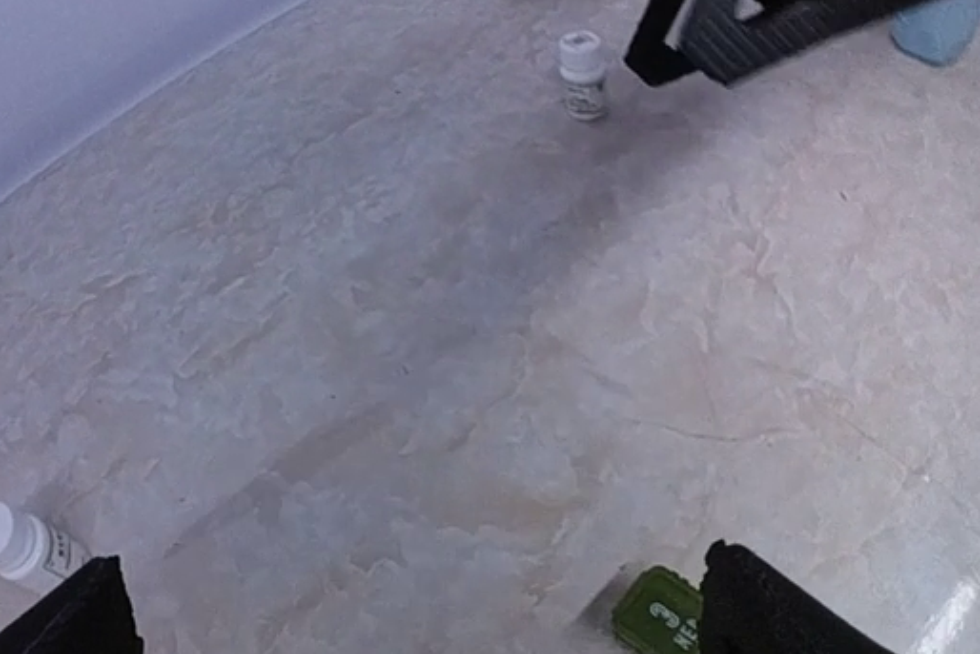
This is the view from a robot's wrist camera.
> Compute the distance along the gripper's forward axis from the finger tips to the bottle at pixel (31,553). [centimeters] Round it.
About 10 cm.
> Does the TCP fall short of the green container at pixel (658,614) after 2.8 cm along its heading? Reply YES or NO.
YES
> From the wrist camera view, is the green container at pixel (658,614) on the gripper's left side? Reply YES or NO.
NO
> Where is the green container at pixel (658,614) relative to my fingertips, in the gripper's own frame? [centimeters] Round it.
You'd move 8 cm to the right, 11 cm down and 6 cm forward.
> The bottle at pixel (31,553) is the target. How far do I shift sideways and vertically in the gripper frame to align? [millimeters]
The sideways and vertical offset from the gripper's axis to the bottle at pixel (31,553) is 166 mm to the left and 135 mm down.
